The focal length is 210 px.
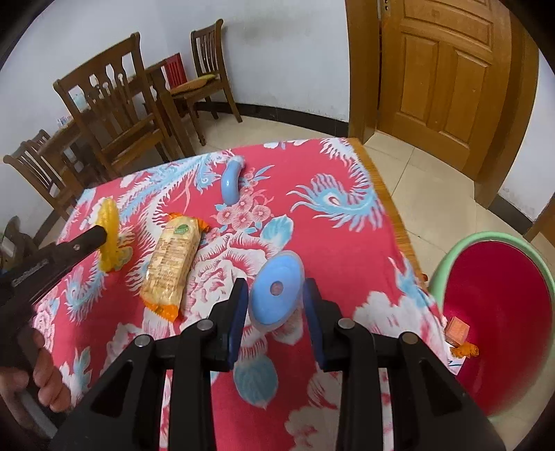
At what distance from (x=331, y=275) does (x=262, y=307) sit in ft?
0.222

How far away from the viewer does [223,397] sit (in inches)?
4.52

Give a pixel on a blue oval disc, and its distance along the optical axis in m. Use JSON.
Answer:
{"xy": [276, 290], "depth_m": 0.125}

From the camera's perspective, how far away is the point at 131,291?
6.98 inches

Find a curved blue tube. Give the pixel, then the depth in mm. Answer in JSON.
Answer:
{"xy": [231, 184], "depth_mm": 220}

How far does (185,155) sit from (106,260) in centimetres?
127.2

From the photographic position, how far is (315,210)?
8.07 inches

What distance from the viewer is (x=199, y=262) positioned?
0.189m

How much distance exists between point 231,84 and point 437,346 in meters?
1.952

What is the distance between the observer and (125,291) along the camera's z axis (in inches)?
7.00

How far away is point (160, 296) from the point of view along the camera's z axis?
153 mm

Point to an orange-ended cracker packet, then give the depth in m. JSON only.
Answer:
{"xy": [173, 264], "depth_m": 0.166}

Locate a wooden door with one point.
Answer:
[441, 69]

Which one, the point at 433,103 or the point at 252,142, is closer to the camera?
the point at 433,103

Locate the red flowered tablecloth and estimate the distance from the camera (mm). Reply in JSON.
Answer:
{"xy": [347, 243], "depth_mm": 178}

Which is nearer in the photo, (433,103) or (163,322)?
(163,322)

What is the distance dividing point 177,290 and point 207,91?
1548 mm

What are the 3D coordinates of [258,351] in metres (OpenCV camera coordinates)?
(-0.012, 0.087, 0.135)

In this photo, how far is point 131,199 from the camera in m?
0.272

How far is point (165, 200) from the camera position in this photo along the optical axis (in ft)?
0.831

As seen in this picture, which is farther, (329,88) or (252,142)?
(252,142)

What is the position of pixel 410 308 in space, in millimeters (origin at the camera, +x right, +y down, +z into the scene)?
(103, 60, 131)
